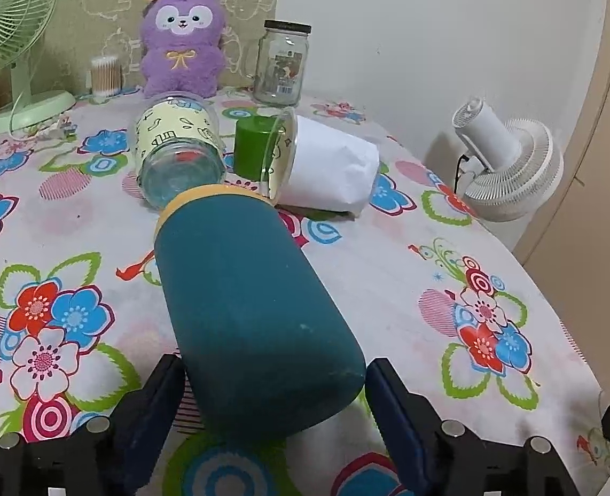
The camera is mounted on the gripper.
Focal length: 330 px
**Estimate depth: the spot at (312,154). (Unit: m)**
0.206 metres

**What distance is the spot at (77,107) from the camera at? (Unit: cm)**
40.7 centimetres

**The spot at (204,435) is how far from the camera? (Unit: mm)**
114 millimetres

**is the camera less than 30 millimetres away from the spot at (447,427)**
No

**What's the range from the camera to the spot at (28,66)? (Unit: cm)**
32.5 centimetres

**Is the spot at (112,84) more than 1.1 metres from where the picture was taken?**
No

